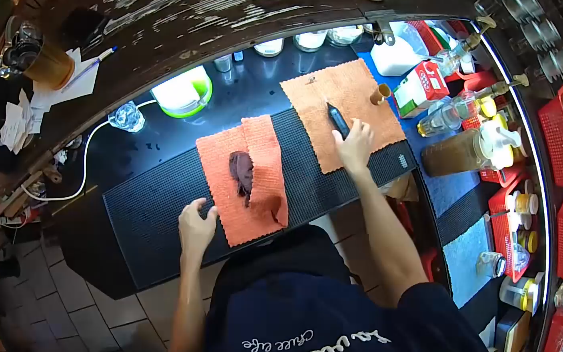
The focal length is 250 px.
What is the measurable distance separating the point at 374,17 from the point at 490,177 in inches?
28.54

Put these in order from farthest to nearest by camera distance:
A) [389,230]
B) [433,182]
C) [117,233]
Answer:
[433,182]
[117,233]
[389,230]

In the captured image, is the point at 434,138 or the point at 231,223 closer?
the point at 231,223

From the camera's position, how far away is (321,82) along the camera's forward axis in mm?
679

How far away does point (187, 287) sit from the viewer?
1.292ft

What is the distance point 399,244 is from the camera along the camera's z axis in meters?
0.396

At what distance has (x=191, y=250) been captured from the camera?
1.385 feet

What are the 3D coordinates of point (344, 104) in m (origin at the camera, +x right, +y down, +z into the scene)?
(0.186, -0.211, 0.683)

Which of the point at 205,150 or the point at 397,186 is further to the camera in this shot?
the point at 397,186

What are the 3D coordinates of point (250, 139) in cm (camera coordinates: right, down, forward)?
(-7.9, -9.6, 63.6)

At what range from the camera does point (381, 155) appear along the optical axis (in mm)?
687

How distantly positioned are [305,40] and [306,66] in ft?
0.478

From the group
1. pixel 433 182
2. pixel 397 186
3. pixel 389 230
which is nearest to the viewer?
pixel 389 230

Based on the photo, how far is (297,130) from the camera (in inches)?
25.99

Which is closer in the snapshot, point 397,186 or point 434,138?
point 434,138

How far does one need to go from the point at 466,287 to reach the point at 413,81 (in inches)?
29.45

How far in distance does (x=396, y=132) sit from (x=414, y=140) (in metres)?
0.084

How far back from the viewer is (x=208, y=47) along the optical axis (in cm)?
32.9

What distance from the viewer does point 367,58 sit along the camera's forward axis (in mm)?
717

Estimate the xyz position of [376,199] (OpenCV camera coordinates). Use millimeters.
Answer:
(191, 44, 464)

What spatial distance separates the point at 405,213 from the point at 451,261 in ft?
1.355

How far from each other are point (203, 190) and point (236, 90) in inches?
11.86

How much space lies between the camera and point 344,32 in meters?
0.662
